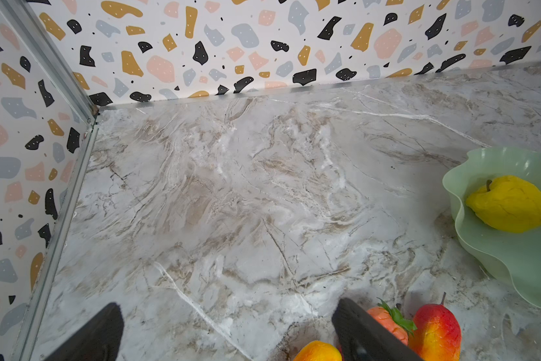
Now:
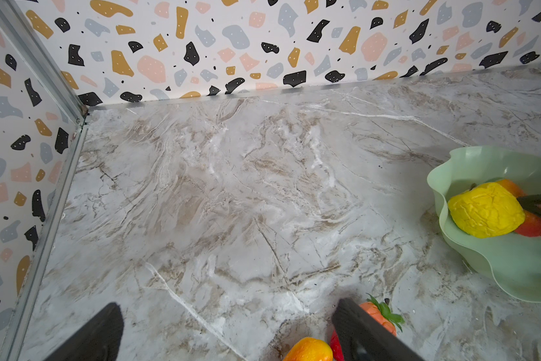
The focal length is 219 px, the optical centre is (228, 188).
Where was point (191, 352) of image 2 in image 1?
[198, 351]
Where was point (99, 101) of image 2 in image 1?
[109, 101]
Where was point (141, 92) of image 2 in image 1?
[150, 92]
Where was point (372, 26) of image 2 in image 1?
[386, 22]
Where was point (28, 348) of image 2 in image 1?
[41, 343]
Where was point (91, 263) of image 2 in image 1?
[101, 261]
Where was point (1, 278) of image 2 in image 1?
[16, 274]
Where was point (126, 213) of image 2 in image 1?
[135, 213]
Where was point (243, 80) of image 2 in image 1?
[251, 79]
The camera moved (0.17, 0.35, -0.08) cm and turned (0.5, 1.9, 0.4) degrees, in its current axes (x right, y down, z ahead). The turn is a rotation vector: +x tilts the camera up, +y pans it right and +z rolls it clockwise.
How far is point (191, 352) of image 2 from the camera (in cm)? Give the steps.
Same point in image 1: (198, 351)
Lens distortion: small, but non-square pixels can throw off triangulation
Depth ~ 27.3 cm
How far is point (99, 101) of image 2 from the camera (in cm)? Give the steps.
Same point in image 1: (109, 101)
Lens distortion: small
Corrected for the turn = (109, 101) rotated by (-0.5, -1.9, -0.4) degrees = (99, 102)
Disparity in y = 102 - 101 = 1 px, too small to triangulate
Depth ~ 52.7 cm
